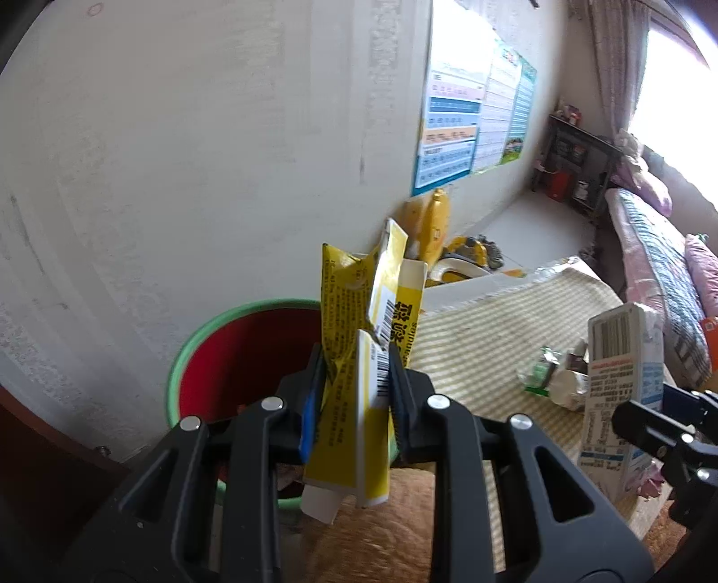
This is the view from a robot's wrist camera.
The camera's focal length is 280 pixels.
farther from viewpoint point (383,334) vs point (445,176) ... point (445,176)
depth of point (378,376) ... 3.7in
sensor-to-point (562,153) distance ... 68.7in
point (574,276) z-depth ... 16.6in
